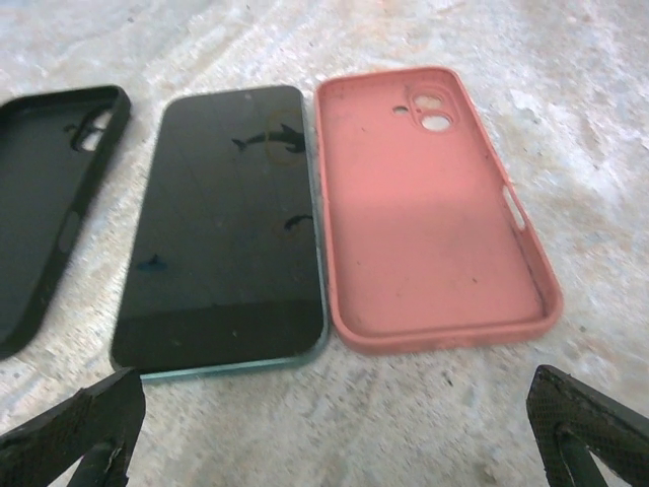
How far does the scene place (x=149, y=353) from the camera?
124 millimetres

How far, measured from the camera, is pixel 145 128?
0.208 m

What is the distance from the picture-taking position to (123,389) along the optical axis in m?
0.087

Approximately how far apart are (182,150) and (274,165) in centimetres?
4.5

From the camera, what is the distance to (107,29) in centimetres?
28.2

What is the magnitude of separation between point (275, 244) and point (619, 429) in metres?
0.110

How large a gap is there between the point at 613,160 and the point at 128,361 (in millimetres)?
212

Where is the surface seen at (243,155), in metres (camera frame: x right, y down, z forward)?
(-0.037, -0.039, 0.175)

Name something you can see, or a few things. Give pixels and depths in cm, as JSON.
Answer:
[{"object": "teal-edged phone", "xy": [228, 228], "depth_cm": 15.1}, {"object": "pink case", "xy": [431, 213], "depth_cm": 16.3}]

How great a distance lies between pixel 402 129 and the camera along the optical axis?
19.6 centimetres

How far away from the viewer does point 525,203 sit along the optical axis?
164 mm

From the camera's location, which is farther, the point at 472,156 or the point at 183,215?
the point at 472,156

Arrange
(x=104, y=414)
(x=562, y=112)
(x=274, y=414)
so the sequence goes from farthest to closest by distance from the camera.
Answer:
(x=562, y=112), (x=274, y=414), (x=104, y=414)

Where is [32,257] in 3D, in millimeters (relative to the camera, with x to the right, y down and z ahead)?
(-116, 5, 154)

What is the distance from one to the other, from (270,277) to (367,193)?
0.060m

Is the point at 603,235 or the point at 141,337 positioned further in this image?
the point at 603,235

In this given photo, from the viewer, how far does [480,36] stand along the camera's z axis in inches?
9.81

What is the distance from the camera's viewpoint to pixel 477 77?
0.221 m
